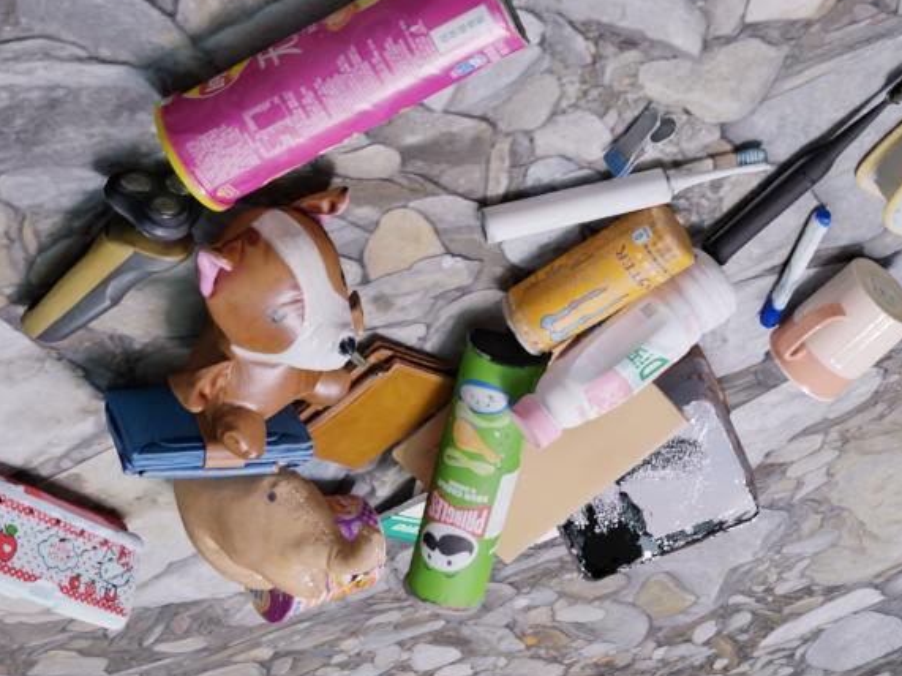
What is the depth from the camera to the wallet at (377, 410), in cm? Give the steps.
Opposite edges: (424, 351), (326, 461)
Physical size across the view ≈ 11.8 cm
Apparent size = √((424 - 326)² + (461 - 351)²) = 147 px
Focal length ≈ 1450 px
Depth = focal length × physical size / apparent size = 1450 × 11.8 / 147 = 116.4 cm
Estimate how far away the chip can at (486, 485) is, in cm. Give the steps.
Opposite edges: (509, 331), (437, 606)
Physical size across the view ≈ 23.2 cm
Apparent size = √((509 - 437)² + (606 - 331)²) = 284 px
Depth = focal length × physical size / apparent size = 1450 × 23.2 / 284 = 118.5 cm
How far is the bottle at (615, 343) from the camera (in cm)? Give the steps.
Opposite edges: (521, 430), (729, 280)
Physical size across the view ≈ 20.0 cm
Apparent size = √((729 - 521)² + (430 - 280)²) = 256 px
Depth = focal length × physical size / apparent size = 1450 × 20.0 / 256 = 113.3 cm
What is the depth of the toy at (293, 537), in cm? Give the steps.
Opposite edges: (190, 542), (380, 529)
Physical size across the view ≈ 14.6 cm
Apparent size = √((380 - 190)² + (542 - 529)²) = 190 px
Depth = focal length × physical size / apparent size = 1450 × 14.6 / 190 = 111.4 cm
